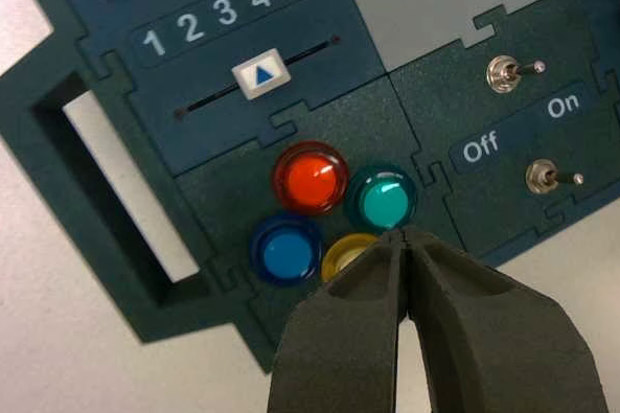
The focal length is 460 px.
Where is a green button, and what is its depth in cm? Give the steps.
Location: (385, 197)
Opposite edges: (362, 204), (409, 204)
Size in the image = 409 - 362 = 47 px
True size ≈ 2.1 cm
Distance = focal length × true size / size in the image = 460 × 2.1 / 47 = 20.6 cm
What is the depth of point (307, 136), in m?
0.192
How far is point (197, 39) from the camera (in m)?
0.177
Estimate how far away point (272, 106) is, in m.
0.187
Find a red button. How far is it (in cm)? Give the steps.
Location: (311, 165)
Opposite edges: (276, 166), (345, 189)
Size in the image = √((345 - 276)² + (189 - 166)²) = 73 px
True size ≈ 3.0 cm
Distance = focal length × true size / size in the image = 460 × 3.0 / 73 = 18.9 cm
